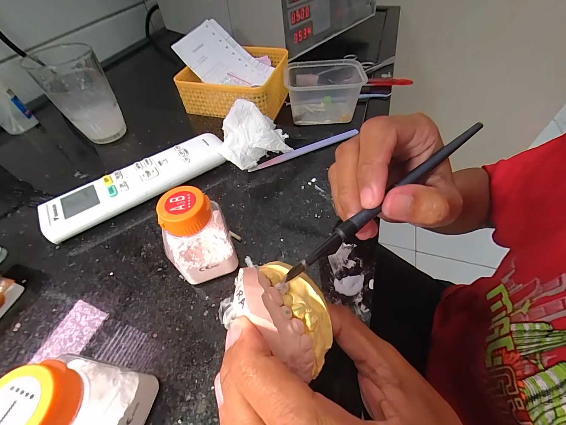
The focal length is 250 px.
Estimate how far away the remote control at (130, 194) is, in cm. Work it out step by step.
Opposite edges: (39, 228), (221, 140)
Physical span parallel to the image plane ≈ 20.3 cm
Apparent span = √((221 - 39)² + (228 - 140)²) = 202 px
Distance = focal length × physical span / apparent span = 250 × 20.3 / 202 = 25.1 cm
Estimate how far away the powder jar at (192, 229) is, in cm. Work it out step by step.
Opposite edges: (177, 186), (210, 280)
Physical span parallel to the image plane ≈ 7.1 cm
Apparent span = √((210 - 177)² + (280 - 186)²) = 100 px
Distance = focal length × physical span / apparent span = 250 × 7.1 / 100 = 17.8 cm
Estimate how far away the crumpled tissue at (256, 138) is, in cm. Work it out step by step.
Opposite edges: (236, 99), (291, 151)
Physical span parallel to the image plane ≈ 8.0 cm
Apparent span = √((291 - 236)² + (151 - 99)²) = 76 px
Distance = focal length × physical span / apparent span = 250 × 8.0 / 76 = 26.3 cm
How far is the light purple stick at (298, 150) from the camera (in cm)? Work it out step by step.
Opposite edges: (248, 170), (358, 131)
Physical span parallel to the image plane ≈ 13.4 cm
Apparent span = √((358 - 248)² + (170 - 131)²) = 117 px
Distance = focal length × physical span / apparent span = 250 × 13.4 / 117 = 28.6 cm
